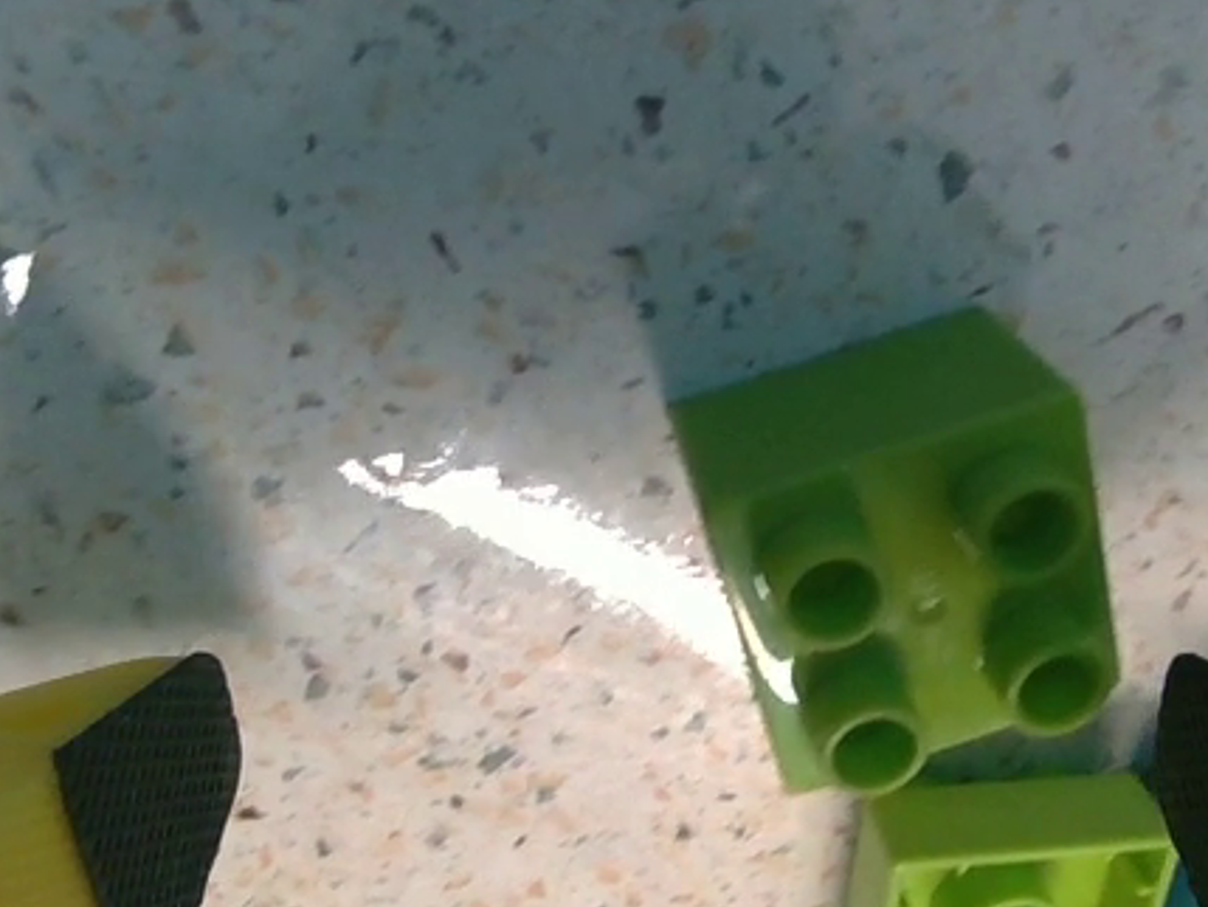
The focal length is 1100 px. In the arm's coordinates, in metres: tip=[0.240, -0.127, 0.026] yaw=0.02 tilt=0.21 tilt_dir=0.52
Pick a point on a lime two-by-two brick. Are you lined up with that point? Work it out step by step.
Lime two-by-two brick: pixel (908, 516)
Spot straight below the gripper: (664, 599)
Gap right in the picture: about 0.016 m
Gap up in the picture: about 0.019 m
Picture right, in the arm's axes = (cos(yaw), sin(yaw)) = (cos(0.02), sin(0.02)) = (1.000, 0.020)
Picture up, in the arm's axes = (-sin(yaw), cos(yaw)) = (-0.020, 1.000)
Move = gap right * picture right + gap up * picture up = 0.016 * (1.000, 0.020) + 0.019 * (-0.020, 1.000) = (0.016, 0.019) m
Goal = tip + move = (0.240, -0.127) + (0.016, 0.019) = (0.256, -0.108) m
Length of the move = sqrt(0.016^2 + 0.019^2) = 0.025 m
Lined up (within 0.02 m)? 0.025 >= 0.02, so no
